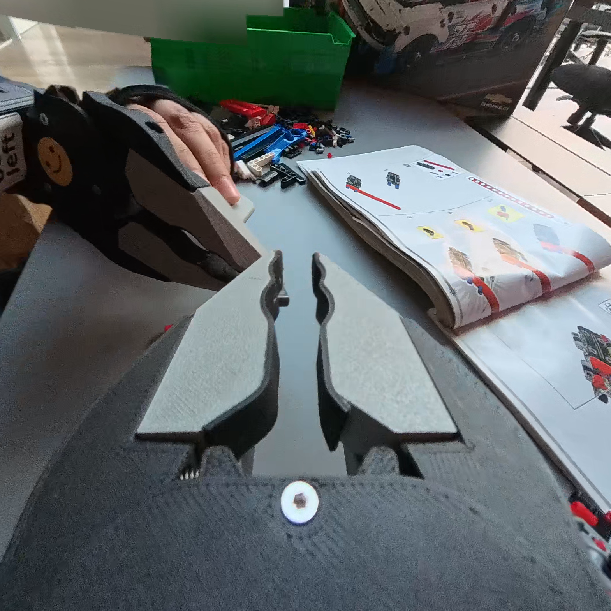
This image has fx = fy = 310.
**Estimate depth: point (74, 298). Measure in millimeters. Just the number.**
233

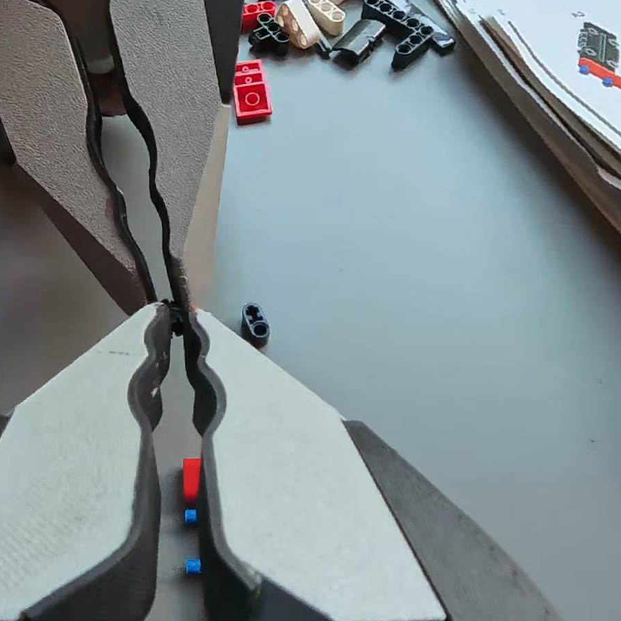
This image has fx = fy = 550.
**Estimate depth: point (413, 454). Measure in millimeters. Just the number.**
201

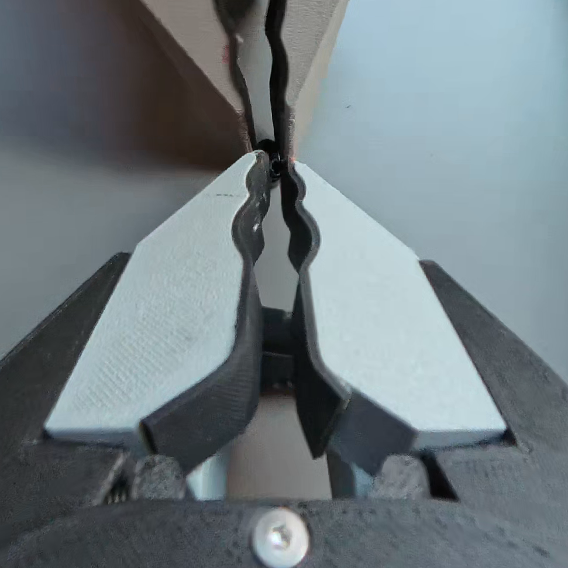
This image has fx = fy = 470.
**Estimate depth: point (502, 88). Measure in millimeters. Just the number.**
162

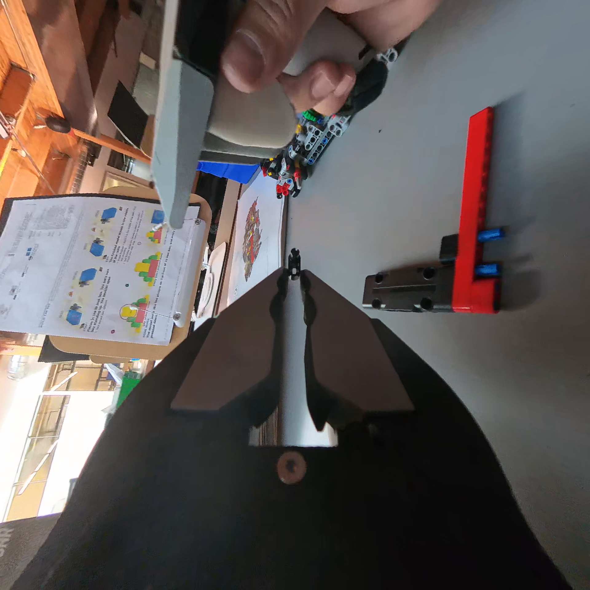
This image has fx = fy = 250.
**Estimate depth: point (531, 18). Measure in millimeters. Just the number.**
119

